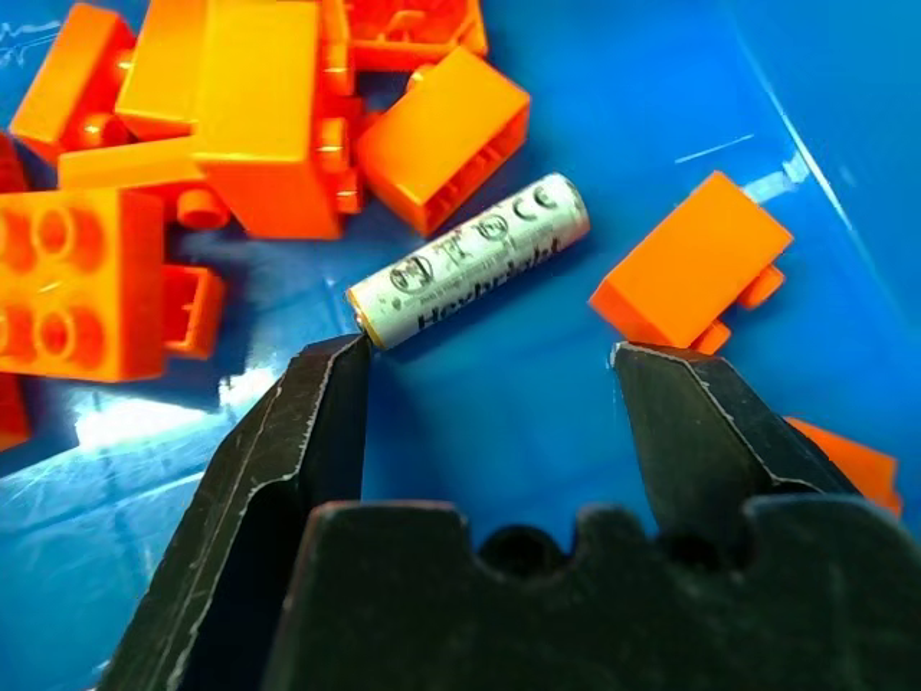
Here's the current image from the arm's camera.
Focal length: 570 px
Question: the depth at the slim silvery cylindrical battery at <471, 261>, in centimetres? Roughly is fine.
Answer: 10 centimetres

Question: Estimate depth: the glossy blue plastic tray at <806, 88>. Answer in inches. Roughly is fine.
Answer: 5 inches

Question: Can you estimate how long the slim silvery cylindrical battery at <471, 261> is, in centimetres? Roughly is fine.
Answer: 5 centimetres

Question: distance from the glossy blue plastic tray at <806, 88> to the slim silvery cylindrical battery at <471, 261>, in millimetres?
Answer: 82 millimetres

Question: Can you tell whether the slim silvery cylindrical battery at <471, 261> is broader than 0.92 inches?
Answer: no

